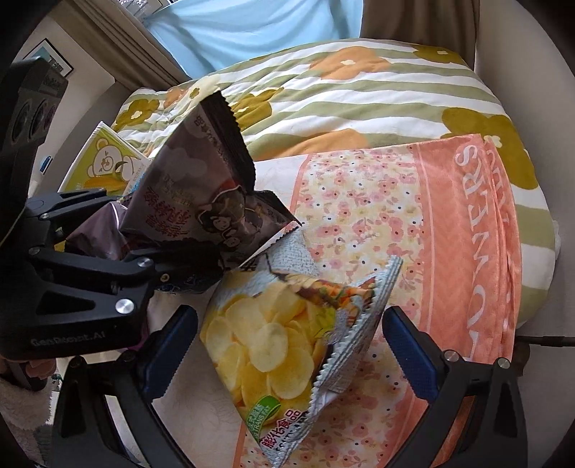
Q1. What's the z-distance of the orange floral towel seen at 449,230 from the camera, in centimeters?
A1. Approx. 13.0cm.

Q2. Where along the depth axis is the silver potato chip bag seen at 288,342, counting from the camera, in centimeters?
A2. Approx. 8.7cm.

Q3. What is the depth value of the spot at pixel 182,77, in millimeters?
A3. Approx. 1041mm.

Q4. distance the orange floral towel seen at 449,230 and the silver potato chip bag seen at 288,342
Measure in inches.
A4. Approx. 5.4in.

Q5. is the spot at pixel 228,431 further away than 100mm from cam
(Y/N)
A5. Y.

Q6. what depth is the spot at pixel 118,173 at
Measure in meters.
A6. Approx. 0.245m.

